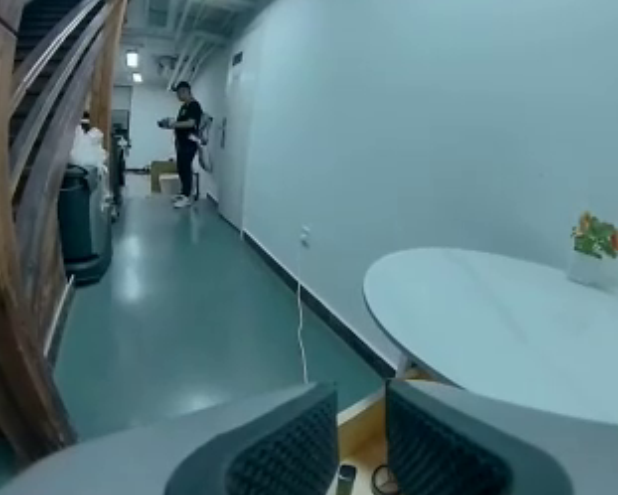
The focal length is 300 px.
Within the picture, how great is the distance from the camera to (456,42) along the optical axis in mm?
806

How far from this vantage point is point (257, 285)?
2.03 metres

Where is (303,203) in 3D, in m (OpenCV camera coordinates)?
(-0.039, -0.263, 1.799)

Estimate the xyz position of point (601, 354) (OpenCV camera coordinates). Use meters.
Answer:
(0.362, 0.141, 0.258)

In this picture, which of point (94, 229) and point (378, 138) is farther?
point (94, 229)

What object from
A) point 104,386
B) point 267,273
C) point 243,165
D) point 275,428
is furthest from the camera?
point 243,165

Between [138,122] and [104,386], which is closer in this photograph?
[104,386]

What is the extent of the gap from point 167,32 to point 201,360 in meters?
4.09

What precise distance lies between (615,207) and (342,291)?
1191 millimetres

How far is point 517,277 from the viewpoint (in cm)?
50.4

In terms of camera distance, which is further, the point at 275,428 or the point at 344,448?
the point at 344,448

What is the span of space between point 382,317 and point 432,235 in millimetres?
724

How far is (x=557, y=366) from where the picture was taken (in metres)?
0.25

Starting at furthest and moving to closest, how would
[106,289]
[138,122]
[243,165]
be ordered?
[138,122] → [243,165] → [106,289]

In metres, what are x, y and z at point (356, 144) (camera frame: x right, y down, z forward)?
(0.210, -0.476, 1.314)

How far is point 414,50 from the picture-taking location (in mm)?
967

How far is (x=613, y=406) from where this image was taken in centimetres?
18.1

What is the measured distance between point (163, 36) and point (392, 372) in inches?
181.32

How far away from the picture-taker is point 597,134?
1.600 feet

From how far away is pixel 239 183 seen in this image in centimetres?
287.2

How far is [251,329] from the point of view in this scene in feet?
5.12

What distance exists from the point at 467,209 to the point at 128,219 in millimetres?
3219

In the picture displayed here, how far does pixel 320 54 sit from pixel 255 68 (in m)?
1.19
